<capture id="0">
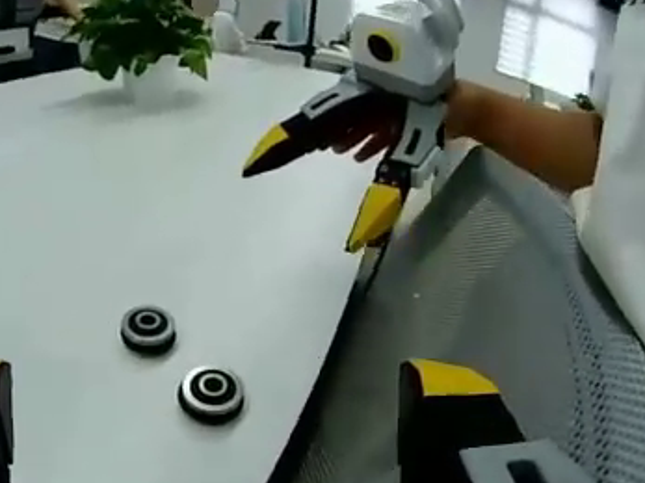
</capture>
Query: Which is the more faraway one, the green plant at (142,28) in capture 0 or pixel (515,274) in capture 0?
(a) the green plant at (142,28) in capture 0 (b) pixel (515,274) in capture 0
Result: a
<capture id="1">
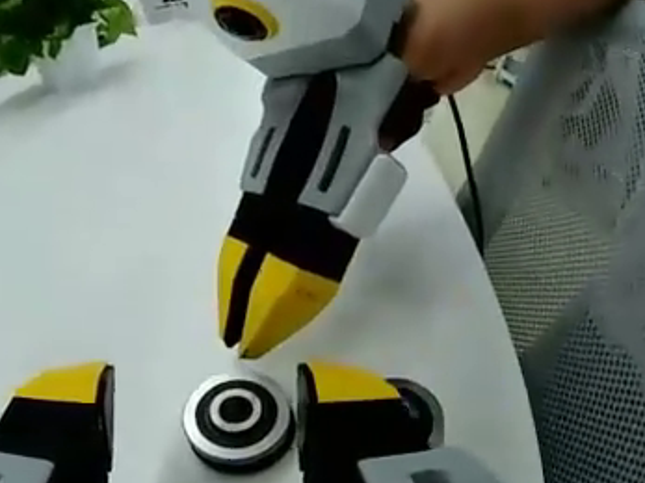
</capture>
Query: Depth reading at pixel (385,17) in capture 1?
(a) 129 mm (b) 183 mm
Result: a
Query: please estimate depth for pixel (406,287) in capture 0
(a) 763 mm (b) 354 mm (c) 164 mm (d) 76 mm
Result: b
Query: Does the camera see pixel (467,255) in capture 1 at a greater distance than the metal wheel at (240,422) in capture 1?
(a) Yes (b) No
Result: a
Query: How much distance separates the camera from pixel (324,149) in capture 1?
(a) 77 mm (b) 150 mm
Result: b
